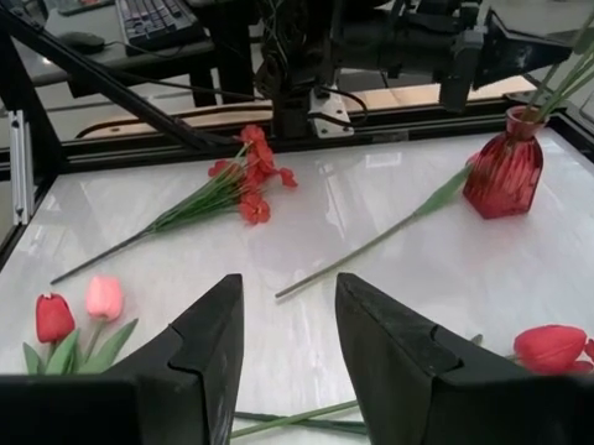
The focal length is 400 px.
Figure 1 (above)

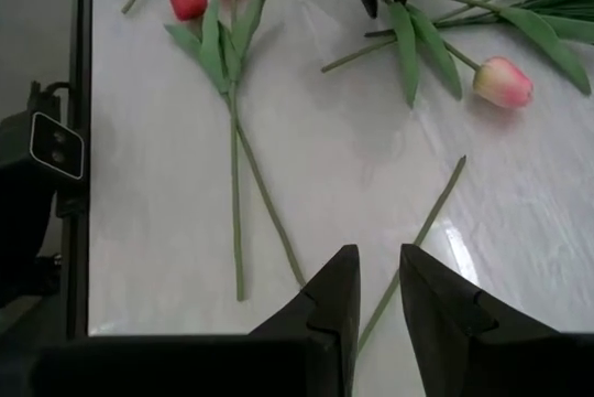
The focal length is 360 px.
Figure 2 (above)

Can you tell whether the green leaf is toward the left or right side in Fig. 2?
right
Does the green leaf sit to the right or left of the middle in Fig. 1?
left
